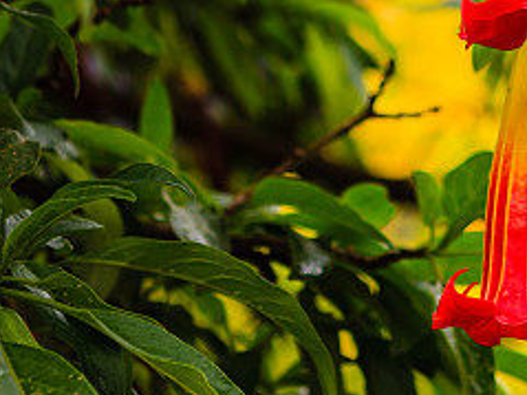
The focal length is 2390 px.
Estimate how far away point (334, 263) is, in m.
0.93
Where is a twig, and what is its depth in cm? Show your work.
Position in the image: (331, 135)
Endpoints: (228, 204), (437, 107)
Apparent size = sqrt((437 - 228)^2 + (204 - 107)^2) = 230 px
Physical size ≈ 9.5 cm
Depth = focal length * physical size / apparent size = 2390 * 9.5 / 230 = 98.7 cm
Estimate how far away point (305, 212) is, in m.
0.96
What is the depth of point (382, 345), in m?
0.93
